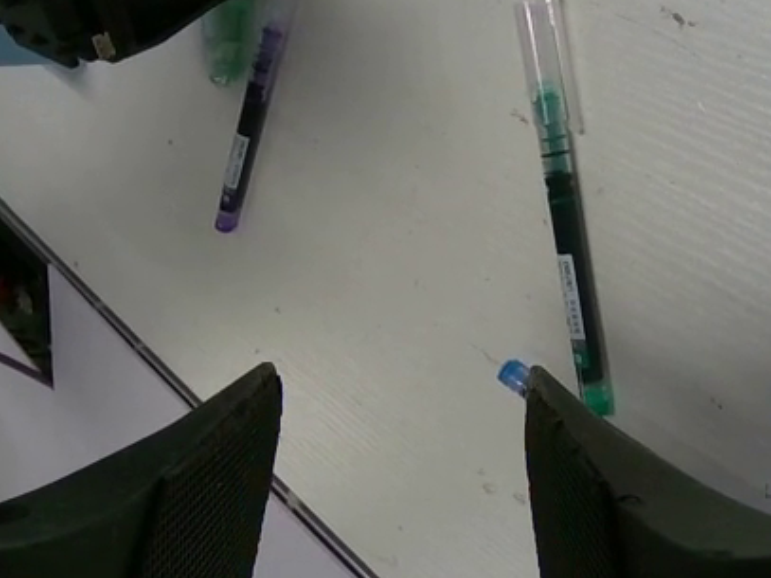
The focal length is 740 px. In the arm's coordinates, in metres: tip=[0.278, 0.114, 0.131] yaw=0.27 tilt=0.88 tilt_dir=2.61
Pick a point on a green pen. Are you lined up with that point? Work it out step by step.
Green pen: at (569, 237)
Spot straight below the gripper: (659, 265)
Offset right in the image ~ -0.028 m
Offset up in the image ~ 0.006 m
Image right, in the arm's axes = (cos(yaw), sin(yaw)) = (cos(0.27), sin(0.27)) = (0.964, 0.267)
Image up, in the arm's axes = (-sin(yaw), cos(yaw)) = (-0.267, 0.964)
Move = offset right * image right + offset up * image up = -0.028 * (0.964, 0.267) + 0.006 * (-0.267, 0.964) = (-0.029, -0.002) m
Goal = tip + move = (0.278, 0.114) + (-0.029, -0.002) = (0.249, 0.112) m
Length of the move = sqrt((-0.029)**2 + (-0.002)**2) = 0.029 m
Lined up (within 0.02 m)? 0.029 >= 0.02, so no
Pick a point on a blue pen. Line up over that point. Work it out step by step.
Blue pen: at (512, 374)
Spot straight below the gripper: (659, 265)
Offset right in the image ~ -0.051 m
Offset up in the image ~ -0.051 m
Image right, in the arm's axes = (cos(yaw), sin(yaw)) = (cos(0.27), sin(0.27)) = (0.964, 0.267)
Image up, in the arm's axes = (-sin(yaw), cos(yaw)) = (-0.267, 0.964)
Move = offset right * image right + offset up * image up = -0.051 * (0.964, 0.267) + (-0.051) * (-0.267, 0.964) = (-0.036, -0.063) m
Goal = tip + move = (0.278, 0.114) + (-0.036, -0.063) = (0.242, 0.051) m
Length of the move = sqrt((-0.036)**2 + (-0.063)**2) = 0.073 m
Lined up before the move (within 0.02 m)? 0.073 >= 0.02, so no
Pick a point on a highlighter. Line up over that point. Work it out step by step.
Highlighter: at (226, 44)
Spot straight below the gripper: (659, 265)
Offset right in the image ~ -0.208 m
Offset up in the image ~ 0.070 m
Image right, in the arm's axes = (cos(yaw), sin(yaw)) = (cos(0.27), sin(0.27)) = (0.964, 0.267)
Image up, in the arm's axes = (-sin(yaw), cos(yaw)) = (-0.267, 0.964)
Move = offset right * image right + offset up * image up = -0.208 * (0.964, 0.267) + 0.070 * (-0.267, 0.964) = (-0.219, 0.012) m
Goal = tip + move = (0.278, 0.114) + (-0.219, 0.012) = (0.059, 0.126) m
Length of the move = sqrt((-0.219)**2 + 0.012**2) = 0.219 m
Lined up before the move (within 0.02 m)? 0.219 >= 0.02, so no
